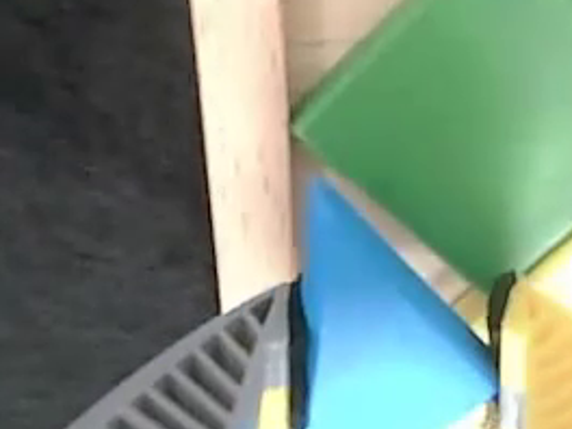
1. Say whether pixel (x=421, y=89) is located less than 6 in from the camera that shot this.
Yes
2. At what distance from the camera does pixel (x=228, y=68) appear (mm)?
Maybe 108 mm.
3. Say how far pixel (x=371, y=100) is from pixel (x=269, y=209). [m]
It comes to 0.018 m.
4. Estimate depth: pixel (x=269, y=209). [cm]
Around 11.8 cm.
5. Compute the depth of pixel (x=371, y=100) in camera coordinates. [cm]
The depth is 11.0 cm.
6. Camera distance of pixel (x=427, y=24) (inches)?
Its depth is about 4.1 in.
